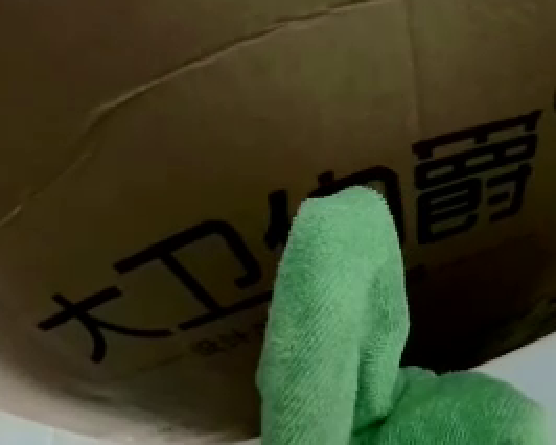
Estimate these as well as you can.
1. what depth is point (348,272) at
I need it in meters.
0.085 meters.
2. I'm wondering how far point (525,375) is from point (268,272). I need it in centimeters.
14.3 centimeters.
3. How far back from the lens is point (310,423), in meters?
0.070 meters.
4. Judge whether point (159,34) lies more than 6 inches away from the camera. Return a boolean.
False
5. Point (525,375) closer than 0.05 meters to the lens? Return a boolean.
False
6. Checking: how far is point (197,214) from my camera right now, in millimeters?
157 millimeters.
